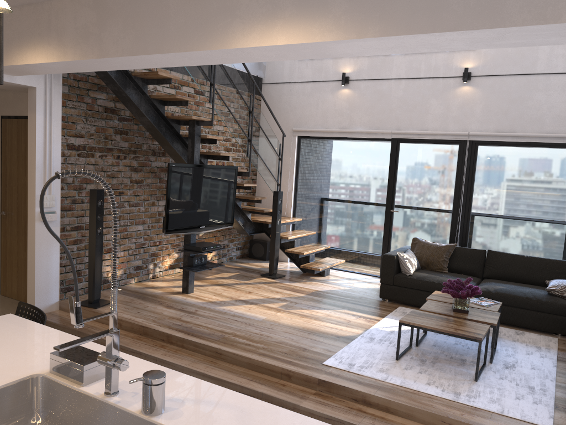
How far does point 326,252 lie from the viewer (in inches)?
303

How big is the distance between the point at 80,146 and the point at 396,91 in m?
4.26

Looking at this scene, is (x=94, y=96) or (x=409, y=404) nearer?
(x=409, y=404)

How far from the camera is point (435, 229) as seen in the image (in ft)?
22.5

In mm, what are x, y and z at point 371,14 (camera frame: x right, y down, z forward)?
(438, -1015, 2417)

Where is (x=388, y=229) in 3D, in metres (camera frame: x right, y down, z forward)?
(1.55, 0.14, 7.16)

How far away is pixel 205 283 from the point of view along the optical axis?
6.30m

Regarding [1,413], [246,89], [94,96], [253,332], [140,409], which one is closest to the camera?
[140,409]

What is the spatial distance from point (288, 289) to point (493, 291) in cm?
240

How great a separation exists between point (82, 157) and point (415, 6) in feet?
13.2

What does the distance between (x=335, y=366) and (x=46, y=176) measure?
333cm

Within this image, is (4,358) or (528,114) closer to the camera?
(4,358)

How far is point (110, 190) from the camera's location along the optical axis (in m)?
1.66

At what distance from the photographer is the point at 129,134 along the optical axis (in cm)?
574

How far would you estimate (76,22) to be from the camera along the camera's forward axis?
138 inches

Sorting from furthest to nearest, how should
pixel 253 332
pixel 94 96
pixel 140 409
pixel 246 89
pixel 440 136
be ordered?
pixel 440 136 → pixel 246 89 → pixel 94 96 → pixel 253 332 → pixel 140 409

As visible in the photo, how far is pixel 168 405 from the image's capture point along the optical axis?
172 centimetres

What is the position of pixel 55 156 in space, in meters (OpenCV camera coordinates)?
(-2.30, -0.64, 4.95)

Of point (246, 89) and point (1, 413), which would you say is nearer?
point (1, 413)

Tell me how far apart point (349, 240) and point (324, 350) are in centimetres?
341

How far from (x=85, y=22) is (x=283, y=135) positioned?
12.0ft

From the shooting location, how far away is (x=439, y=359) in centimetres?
419

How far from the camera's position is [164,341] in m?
4.45
